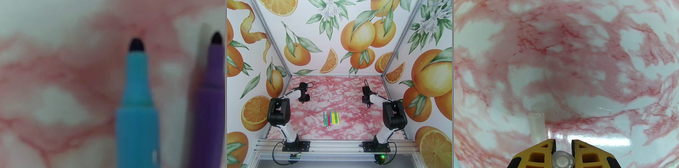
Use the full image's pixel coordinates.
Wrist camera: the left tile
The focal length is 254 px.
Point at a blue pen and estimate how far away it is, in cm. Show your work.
Pixel: (137, 121)
Edges: (116, 160), (160, 159)
Size in pixels = √((160 − 116)² + (160 − 159)²) = 44 px
Actual size ≈ 1.4 cm
Depth = focal length × actual size ÷ size in pixels = 254 × 1.4 ÷ 44 = 8.1 cm
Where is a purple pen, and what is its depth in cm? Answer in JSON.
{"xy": [209, 114], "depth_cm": 10.5}
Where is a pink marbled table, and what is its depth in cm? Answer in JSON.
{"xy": [7, 66], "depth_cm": 9.9}
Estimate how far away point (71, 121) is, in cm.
10.5
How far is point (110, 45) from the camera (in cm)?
10.7
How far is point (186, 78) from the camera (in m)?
0.114
